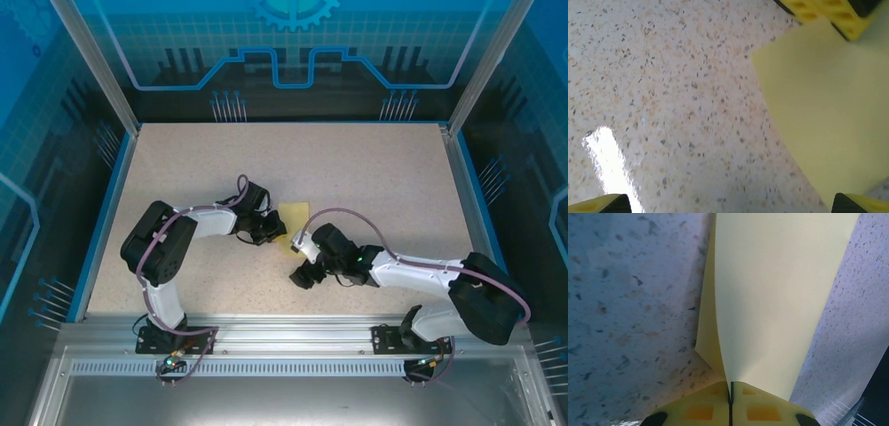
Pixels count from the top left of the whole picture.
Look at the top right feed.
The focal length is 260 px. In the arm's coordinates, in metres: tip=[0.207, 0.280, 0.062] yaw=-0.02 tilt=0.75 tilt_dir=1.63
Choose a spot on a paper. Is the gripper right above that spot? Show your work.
Paper: pixel (847, 100)
Where the gripper would land: (738, 200)
Offset right in the picture ≈ 0.065 m
Offset up in the picture ≈ 0.055 m
Picture right, in the arm's axes = (cos(yaw), sin(yaw)) = (cos(-0.02), sin(-0.02)) = (1.000, -0.020)
Picture up, in the arm's axes = (-sin(yaw), cos(yaw)) = (0.020, 1.000)
Move = offset right · picture right + offset up · picture up = 0.065 · (1.000, -0.020) + 0.055 · (0.020, 1.000) = (0.066, 0.054) m
Target = tip + move = (0.207, 0.280) + (0.066, 0.054) = (0.273, 0.334) m
Length of the move = √(0.066² + 0.054²) = 0.085 m
Lined up (within 0.02 m)? 0.085 ≥ 0.02, so no
